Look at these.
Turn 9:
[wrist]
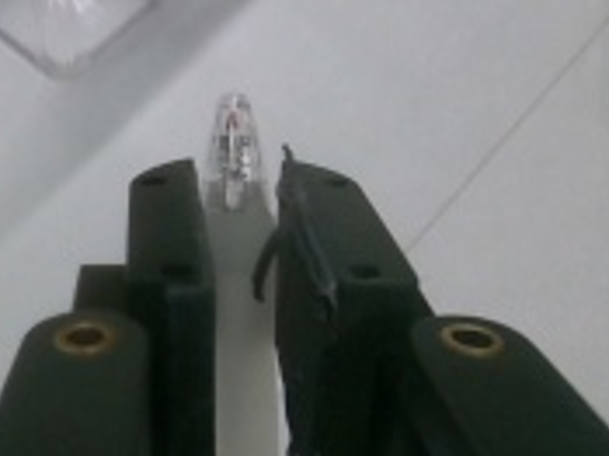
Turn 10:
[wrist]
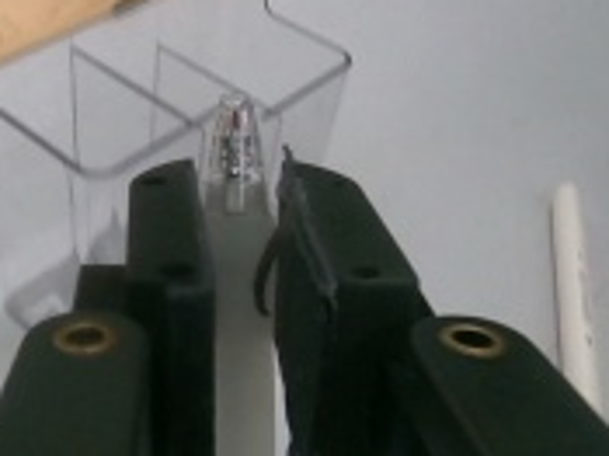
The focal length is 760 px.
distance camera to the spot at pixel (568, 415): 7.2 cm
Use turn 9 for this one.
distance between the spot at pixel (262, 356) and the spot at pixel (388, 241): 3.0 cm
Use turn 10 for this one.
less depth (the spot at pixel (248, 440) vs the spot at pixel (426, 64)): the spot at pixel (248, 440)
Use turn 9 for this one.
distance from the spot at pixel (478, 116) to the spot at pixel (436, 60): 2.3 cm
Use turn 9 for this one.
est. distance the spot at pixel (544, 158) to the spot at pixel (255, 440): 15.2 cm
